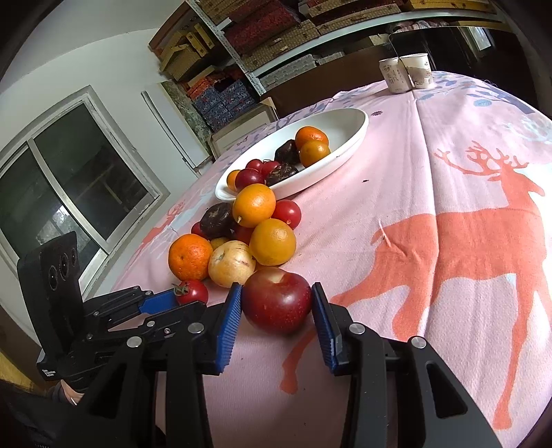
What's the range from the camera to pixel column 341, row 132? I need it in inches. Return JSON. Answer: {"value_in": 11.7}
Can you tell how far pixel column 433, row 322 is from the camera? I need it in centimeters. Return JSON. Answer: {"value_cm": 7.5}
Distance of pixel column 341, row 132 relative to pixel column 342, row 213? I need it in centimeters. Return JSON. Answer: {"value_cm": 19.3}
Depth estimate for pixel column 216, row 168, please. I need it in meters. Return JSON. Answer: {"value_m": 0.618}
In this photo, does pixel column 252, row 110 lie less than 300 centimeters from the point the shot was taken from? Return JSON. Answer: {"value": true}
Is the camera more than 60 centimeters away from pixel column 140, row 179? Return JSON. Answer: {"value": true}
